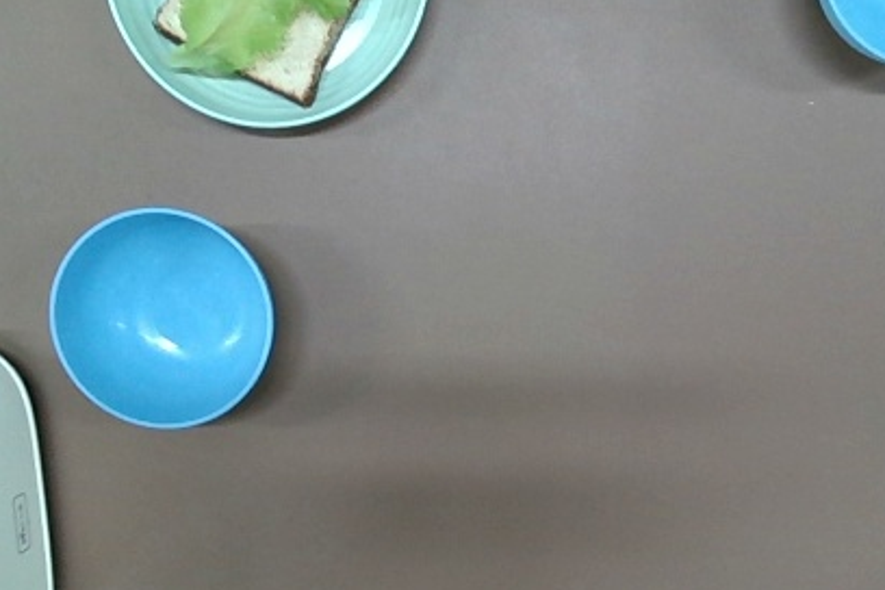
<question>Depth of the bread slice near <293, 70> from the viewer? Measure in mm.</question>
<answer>516 mm.</answer>
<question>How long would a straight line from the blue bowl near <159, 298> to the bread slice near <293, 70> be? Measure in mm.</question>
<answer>169 mm.</answer>
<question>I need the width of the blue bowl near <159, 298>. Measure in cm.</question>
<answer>13.0 cm.</answer>
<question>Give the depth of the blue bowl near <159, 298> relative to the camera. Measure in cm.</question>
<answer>54.1 cm.</answer>
